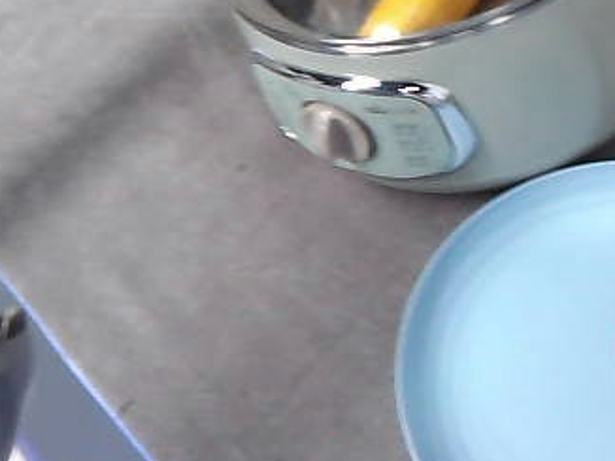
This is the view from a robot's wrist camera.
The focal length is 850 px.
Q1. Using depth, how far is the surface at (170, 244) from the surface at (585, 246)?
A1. Best guess: 24.4 cm.

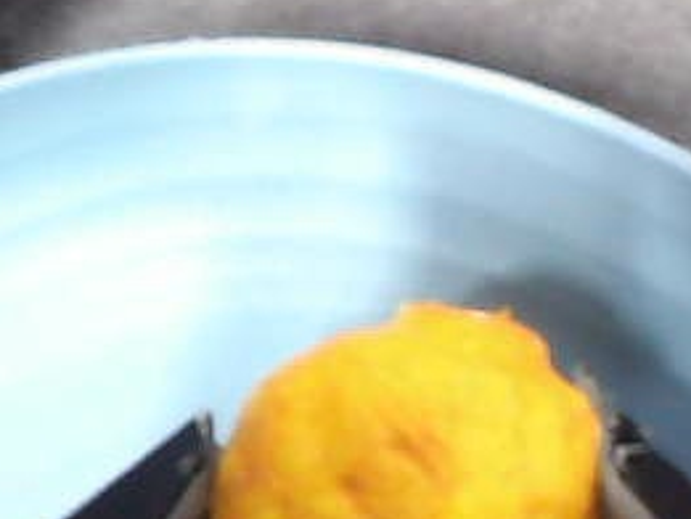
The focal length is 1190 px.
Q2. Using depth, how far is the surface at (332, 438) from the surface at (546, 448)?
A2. Best guess: 2.0 cm.

